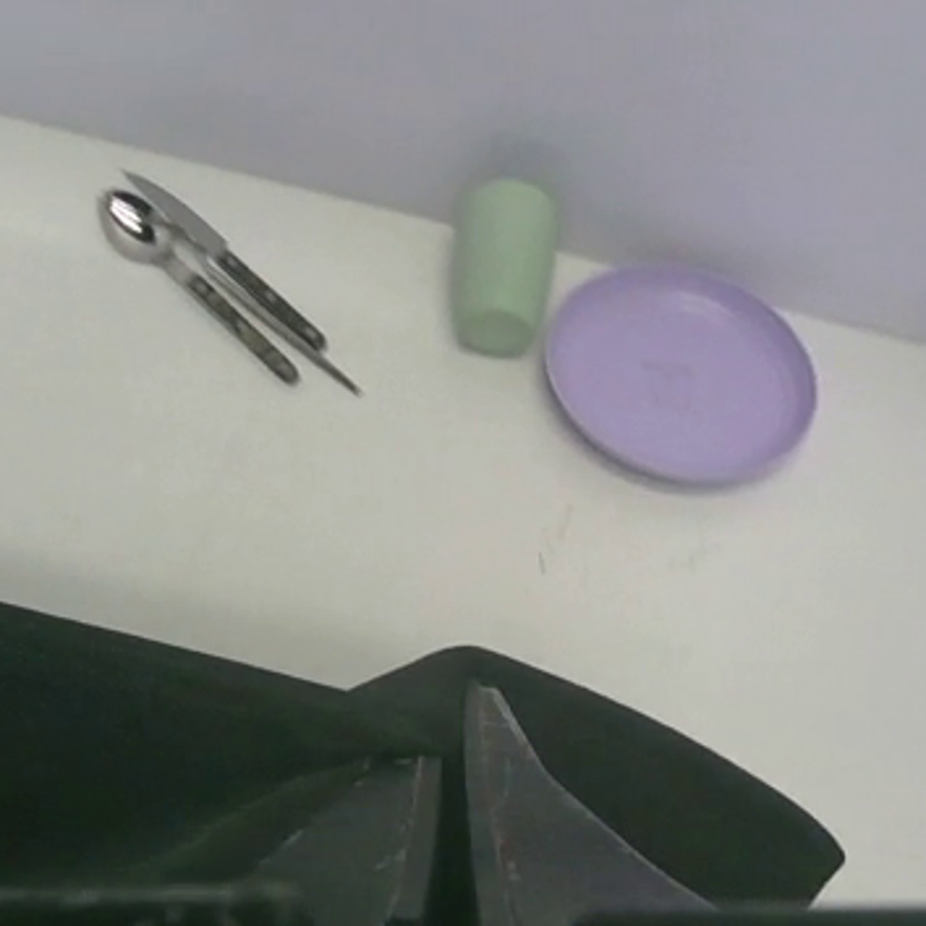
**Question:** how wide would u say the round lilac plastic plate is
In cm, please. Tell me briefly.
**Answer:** Around 19.7 cm across.

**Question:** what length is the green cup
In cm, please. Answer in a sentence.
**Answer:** I'd put the green cup at 12.2 cm.

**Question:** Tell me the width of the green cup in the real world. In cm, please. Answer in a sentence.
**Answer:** It measures about 6.9 cm.

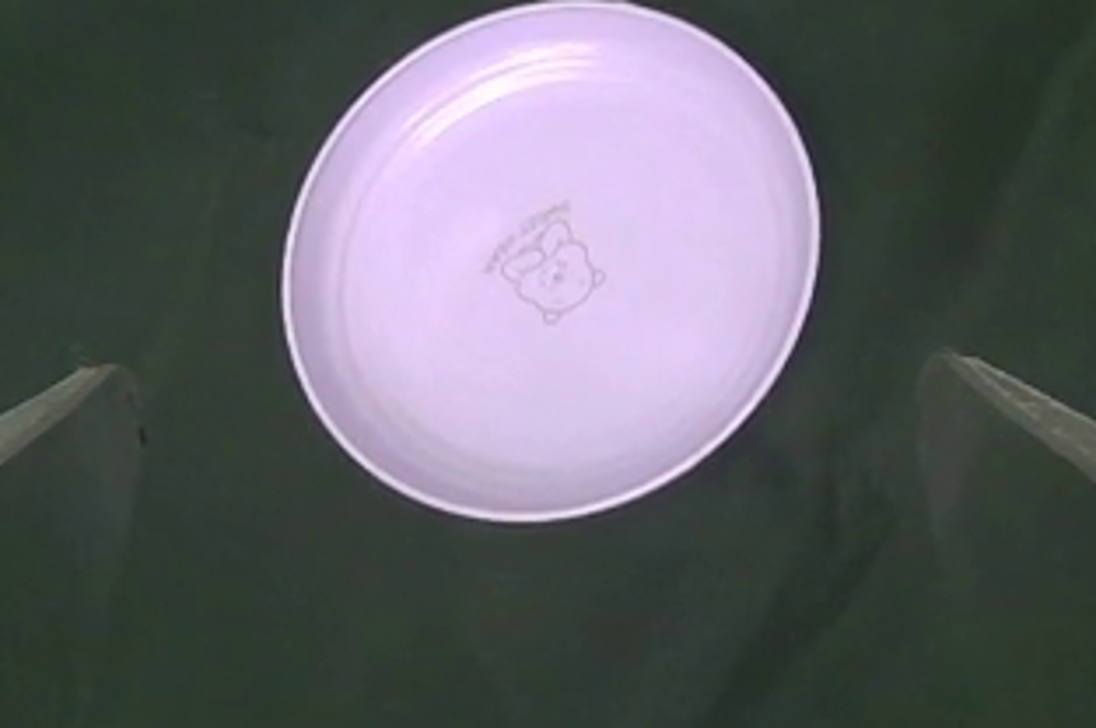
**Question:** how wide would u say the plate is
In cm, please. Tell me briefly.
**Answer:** Around 19.9 cm across.

